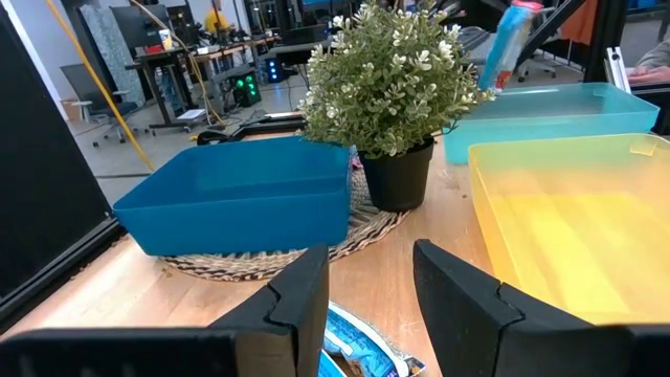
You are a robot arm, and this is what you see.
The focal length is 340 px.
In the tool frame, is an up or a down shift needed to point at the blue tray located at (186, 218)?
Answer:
Down.
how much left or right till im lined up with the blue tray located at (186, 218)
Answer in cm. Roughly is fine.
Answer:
Left: 17 cm.
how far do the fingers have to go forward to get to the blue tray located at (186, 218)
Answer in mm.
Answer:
219 mm.
